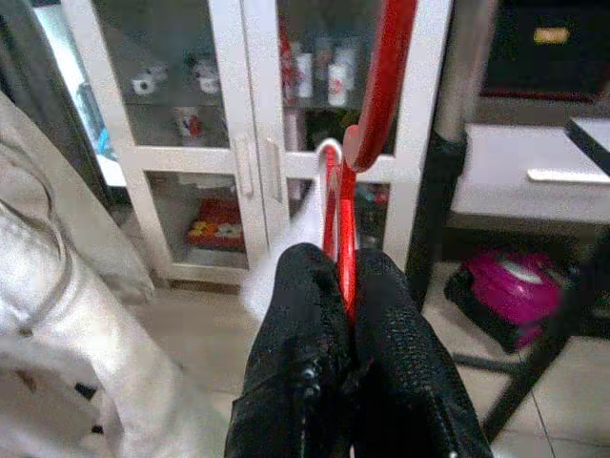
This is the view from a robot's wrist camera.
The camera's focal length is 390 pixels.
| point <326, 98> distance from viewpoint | 82.4 cm |
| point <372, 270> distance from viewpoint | 8.1 cm |
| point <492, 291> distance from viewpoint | 96.6 cm |
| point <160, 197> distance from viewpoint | 100.6 cm |
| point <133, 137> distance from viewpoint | 90.0 cm |
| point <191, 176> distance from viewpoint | 95.4 cm |
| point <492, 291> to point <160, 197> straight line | 87.9 cm |
